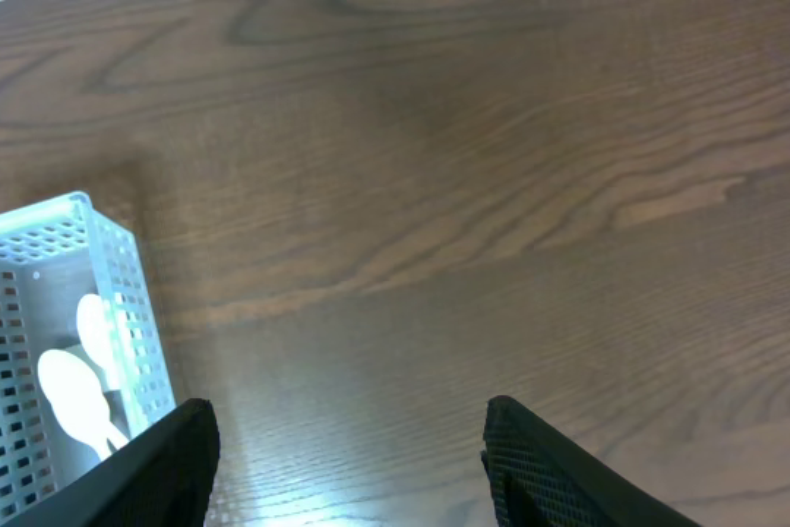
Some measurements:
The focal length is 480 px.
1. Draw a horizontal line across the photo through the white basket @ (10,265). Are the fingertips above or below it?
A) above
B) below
B
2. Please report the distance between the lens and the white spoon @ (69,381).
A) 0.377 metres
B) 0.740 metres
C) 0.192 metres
A
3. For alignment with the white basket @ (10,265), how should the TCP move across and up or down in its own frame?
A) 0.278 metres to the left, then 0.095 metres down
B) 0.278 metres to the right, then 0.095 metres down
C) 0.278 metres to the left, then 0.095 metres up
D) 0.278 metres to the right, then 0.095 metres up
A
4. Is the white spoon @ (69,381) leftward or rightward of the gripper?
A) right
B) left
B
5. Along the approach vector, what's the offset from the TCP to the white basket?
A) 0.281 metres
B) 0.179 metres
A
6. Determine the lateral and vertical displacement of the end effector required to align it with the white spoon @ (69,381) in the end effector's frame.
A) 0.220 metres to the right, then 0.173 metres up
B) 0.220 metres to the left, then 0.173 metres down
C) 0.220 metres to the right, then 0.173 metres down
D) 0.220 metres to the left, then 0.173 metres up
B
